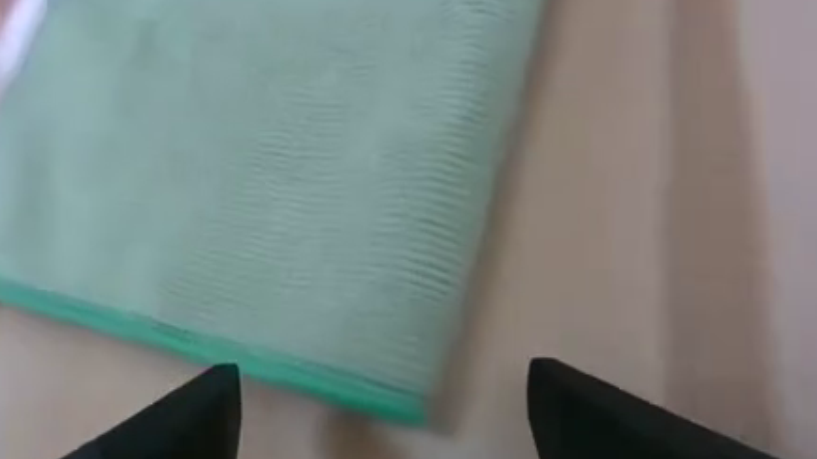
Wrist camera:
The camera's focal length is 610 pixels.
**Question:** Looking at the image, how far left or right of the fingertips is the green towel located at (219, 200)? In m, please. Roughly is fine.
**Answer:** Roughly 0.04 m to the left for the green towel located at (219, 200).

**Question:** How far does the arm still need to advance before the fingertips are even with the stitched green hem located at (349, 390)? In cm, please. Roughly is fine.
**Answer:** 1 cm in the pointing direction.

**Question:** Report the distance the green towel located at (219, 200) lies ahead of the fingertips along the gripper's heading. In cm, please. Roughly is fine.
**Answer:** About 6 cm along the axis.

